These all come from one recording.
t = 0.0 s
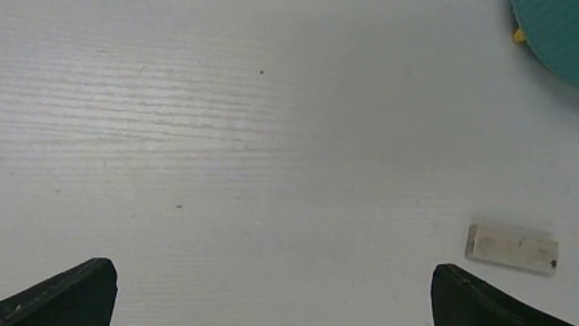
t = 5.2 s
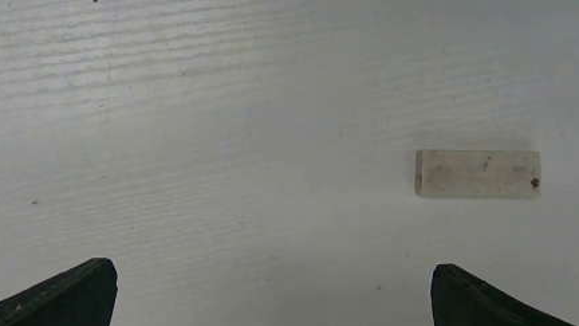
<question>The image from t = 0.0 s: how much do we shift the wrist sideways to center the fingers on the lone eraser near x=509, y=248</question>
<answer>right 13.7 cm</answer>
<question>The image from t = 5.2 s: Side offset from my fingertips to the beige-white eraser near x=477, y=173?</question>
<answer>right 8.8 cm</answer>
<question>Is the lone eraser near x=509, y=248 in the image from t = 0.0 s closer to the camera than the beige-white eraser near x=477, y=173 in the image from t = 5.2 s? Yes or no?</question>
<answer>no</answer>
